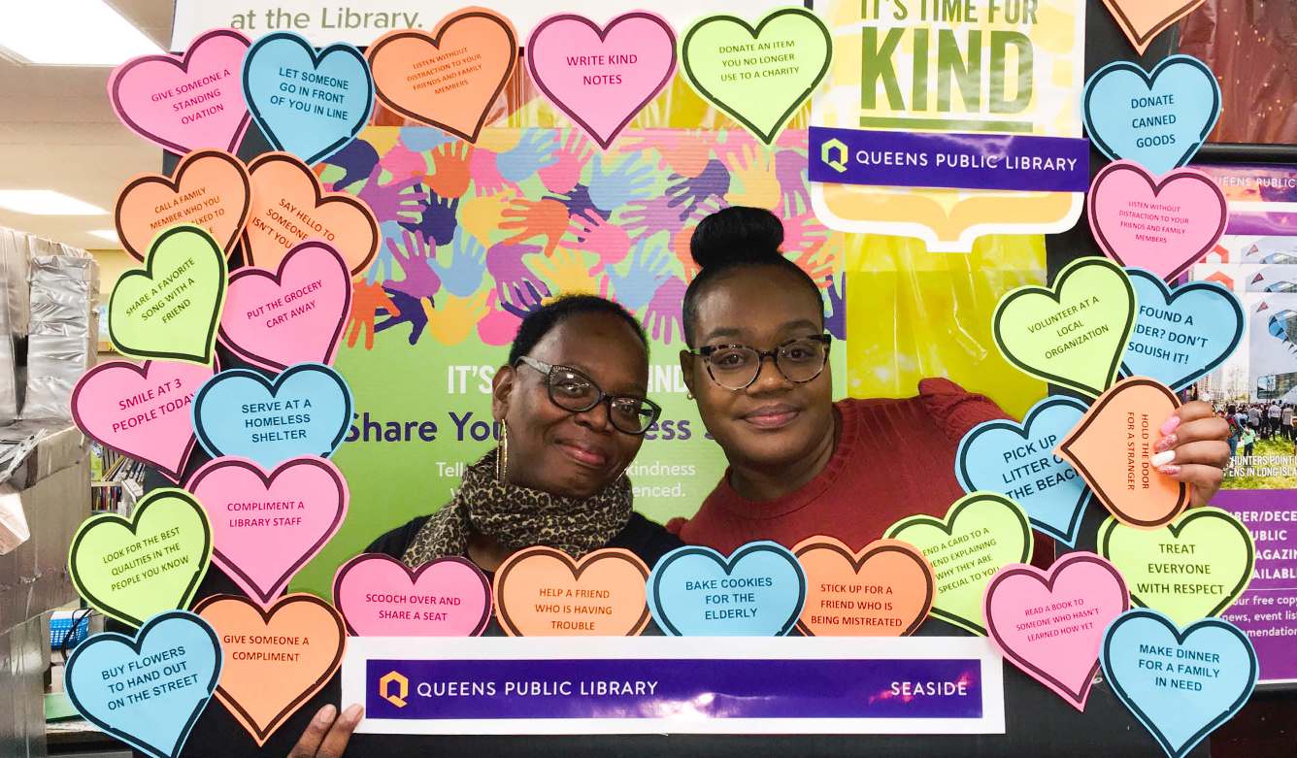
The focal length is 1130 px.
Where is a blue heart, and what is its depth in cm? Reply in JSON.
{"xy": [273, 413], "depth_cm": 95.2}
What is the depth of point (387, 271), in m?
1.01
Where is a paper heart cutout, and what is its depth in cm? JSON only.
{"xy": [571, 594], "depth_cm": 96.1}
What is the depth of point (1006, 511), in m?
0.98
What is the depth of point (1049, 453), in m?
0.98
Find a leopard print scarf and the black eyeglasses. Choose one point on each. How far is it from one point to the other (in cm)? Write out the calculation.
Leopard print scarf: pixel (520, 517), depth ≈ 99.4 cm
Black eyeglasses: pixel (591, 395), depth ≈ 99.8 cm
Difference in the image plane ≈ 12.4 cm
Depth difference = 99.8 − 99.4 = 0.4 cm
Total distance = √(difference in the image plane² + depth difference²) = √(12.4² + 0.4²) = 12.4 cm
